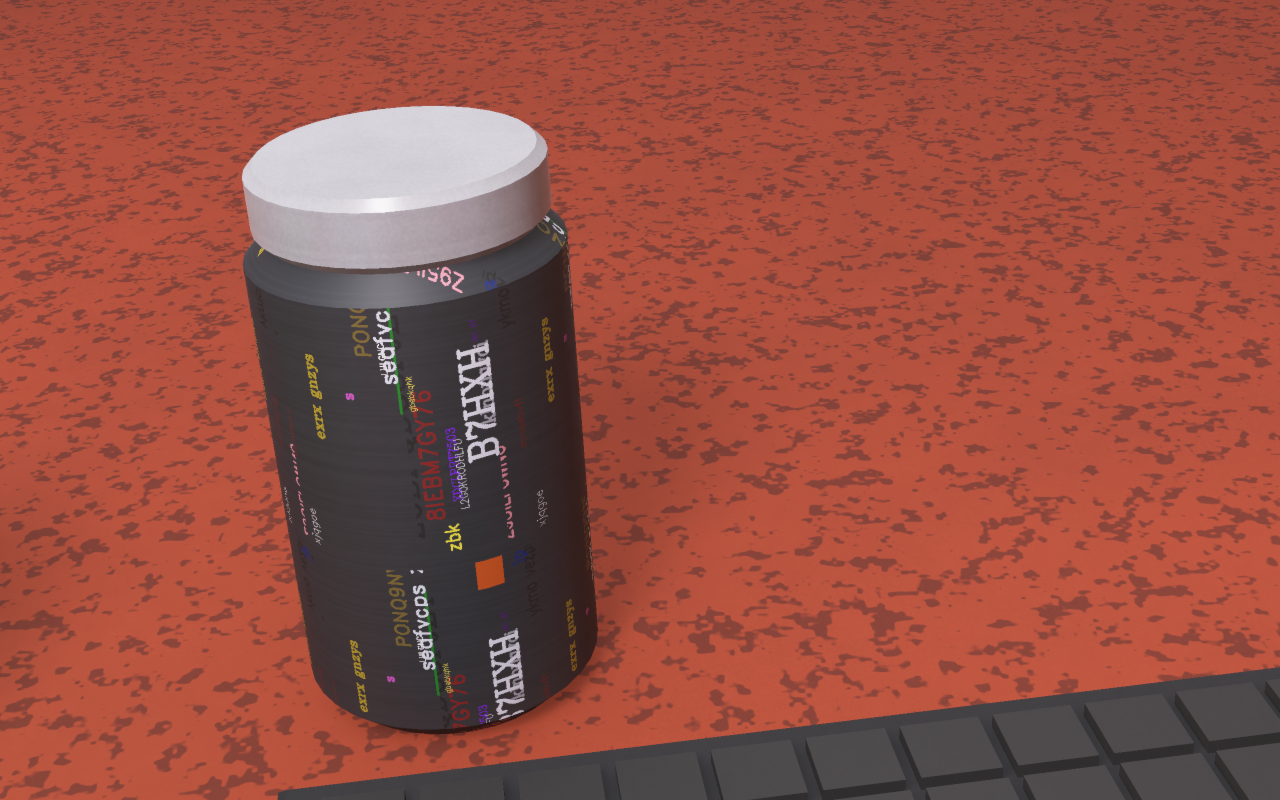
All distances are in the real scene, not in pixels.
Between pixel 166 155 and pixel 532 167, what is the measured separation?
45.7 centimetres

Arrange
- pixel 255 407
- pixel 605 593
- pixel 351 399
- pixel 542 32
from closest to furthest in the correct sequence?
pixel 351 399
pixel 605 593
pixel 255 407
pixel 542 32

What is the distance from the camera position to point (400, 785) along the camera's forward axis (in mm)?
335

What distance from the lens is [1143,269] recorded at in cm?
57.6

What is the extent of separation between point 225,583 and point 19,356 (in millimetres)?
175

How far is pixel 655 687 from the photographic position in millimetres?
382

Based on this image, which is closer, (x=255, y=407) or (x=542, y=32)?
(x=255, y=407)

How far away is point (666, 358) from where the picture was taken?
0.534 m

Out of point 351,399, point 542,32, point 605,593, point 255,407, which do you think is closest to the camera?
point 351,399

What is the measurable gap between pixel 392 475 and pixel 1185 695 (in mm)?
165

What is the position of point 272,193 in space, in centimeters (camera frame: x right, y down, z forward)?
(-6.9, -3.9, 32.2)

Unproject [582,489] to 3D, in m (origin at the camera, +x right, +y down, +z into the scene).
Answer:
(-0.012, 0.019, 0.368)

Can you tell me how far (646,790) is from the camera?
0.325m

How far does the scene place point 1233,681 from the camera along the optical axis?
1.150ft

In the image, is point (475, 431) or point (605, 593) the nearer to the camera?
point (475, 431)

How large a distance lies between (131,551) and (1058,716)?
243mm

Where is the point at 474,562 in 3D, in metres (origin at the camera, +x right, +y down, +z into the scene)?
(-0.034, 0.033, 0.346)

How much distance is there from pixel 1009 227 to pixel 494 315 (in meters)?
0.335

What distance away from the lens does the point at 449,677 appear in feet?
1.172

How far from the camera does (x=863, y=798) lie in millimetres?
320

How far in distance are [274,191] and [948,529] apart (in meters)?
0.200

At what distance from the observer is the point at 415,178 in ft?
1.059
